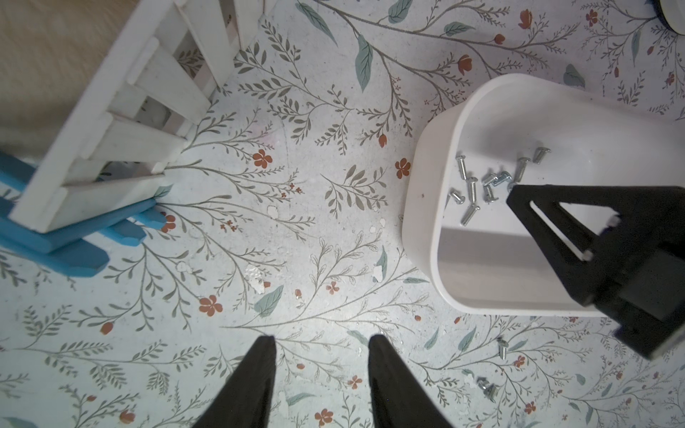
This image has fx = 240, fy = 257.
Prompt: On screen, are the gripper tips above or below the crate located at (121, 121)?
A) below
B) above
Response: A

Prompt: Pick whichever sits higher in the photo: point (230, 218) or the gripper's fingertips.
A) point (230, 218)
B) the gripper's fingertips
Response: A

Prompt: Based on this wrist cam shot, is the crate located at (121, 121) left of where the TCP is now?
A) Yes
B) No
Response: A

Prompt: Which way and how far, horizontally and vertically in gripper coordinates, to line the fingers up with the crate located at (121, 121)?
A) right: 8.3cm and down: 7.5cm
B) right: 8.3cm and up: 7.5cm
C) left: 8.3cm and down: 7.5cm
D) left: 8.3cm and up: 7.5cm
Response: D

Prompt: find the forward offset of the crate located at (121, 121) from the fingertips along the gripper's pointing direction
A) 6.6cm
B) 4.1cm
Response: B

